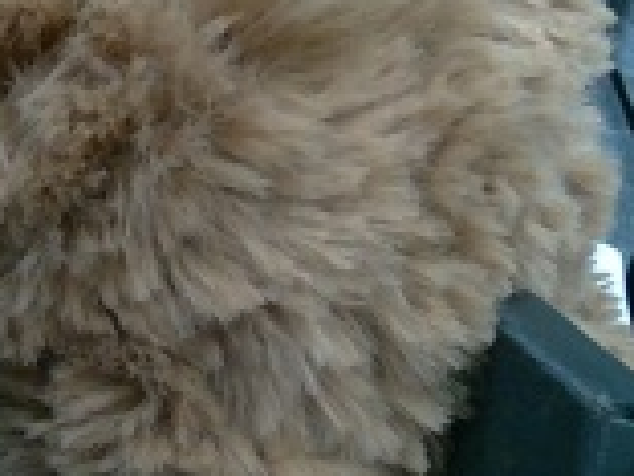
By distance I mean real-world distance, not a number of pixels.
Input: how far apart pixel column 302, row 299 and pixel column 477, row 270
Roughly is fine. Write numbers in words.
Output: nineteen millimetres
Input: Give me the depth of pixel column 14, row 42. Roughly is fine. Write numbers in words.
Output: seventy-seven millimetres
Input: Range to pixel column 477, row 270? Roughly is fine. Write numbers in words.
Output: ninety-one millimetres
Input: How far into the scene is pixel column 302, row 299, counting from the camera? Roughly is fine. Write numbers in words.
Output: eighty-two millimetres
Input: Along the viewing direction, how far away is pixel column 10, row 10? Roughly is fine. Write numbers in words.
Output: seventy-six millimetres
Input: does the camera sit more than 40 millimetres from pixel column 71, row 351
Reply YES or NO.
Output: YES
